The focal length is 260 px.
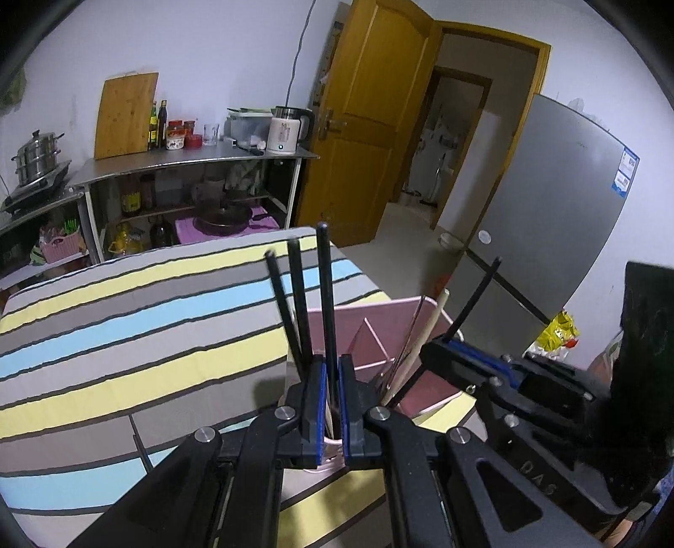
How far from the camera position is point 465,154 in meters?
2.261

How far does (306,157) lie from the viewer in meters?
1.122

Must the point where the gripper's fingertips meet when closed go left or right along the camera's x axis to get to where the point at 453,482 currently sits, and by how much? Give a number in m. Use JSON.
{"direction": "right", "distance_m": 0.033}

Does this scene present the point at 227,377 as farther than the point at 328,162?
No

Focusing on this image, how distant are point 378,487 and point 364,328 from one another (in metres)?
0.175

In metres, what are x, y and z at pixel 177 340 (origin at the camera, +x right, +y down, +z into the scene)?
(-0.203, 0.060, 0.289)

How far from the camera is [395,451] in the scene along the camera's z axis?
0.060m

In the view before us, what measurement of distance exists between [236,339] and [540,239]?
39.75 inches

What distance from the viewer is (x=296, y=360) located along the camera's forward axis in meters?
0.113

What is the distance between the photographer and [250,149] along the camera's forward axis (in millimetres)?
1059

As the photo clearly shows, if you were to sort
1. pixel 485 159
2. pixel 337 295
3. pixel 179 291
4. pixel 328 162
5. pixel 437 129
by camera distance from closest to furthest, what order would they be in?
pixel 179 291, pixel 337 295, pixel 328 162, pixel 485 159, pixel 437 129

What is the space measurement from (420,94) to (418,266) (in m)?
1.390

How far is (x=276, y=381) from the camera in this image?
0.953ft

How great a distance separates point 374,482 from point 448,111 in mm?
3907

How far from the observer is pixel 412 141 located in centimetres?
278.4

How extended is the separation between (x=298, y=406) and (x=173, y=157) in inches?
47.19

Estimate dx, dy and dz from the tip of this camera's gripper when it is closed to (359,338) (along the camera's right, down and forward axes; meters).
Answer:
(0.023, 0.005, 0.105)

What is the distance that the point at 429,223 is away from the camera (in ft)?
9.979

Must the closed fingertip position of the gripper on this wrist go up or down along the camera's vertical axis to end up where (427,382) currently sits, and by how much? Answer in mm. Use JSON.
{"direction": "down", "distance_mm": 57}

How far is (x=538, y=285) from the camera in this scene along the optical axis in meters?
0.764

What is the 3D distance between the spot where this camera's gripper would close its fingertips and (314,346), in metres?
0.096

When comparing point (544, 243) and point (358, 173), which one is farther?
point (358, 173)

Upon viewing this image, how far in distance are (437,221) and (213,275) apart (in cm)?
297.2

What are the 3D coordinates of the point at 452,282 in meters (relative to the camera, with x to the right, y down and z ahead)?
(0.539, -0.055, 1.091)

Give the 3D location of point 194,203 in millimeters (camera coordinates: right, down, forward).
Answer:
(-758, -495, 1202)

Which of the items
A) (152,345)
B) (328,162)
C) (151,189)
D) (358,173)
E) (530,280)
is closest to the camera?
(152,345)

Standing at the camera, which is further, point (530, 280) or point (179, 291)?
point (530, 280)
